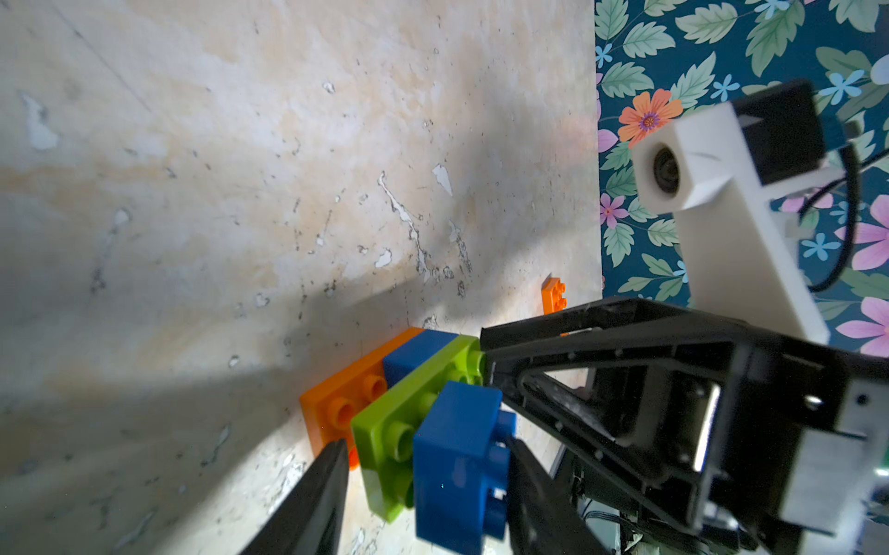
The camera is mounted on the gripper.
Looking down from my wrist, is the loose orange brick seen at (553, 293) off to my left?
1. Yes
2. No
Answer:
2
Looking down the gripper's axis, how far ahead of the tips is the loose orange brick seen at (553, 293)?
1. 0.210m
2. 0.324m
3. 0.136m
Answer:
1
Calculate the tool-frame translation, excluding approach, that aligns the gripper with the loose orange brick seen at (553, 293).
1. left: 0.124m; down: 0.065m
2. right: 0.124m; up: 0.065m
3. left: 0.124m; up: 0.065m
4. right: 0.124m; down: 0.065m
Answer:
4
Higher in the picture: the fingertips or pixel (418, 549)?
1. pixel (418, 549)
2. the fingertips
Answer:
2
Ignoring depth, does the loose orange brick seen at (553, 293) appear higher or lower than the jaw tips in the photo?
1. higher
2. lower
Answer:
1
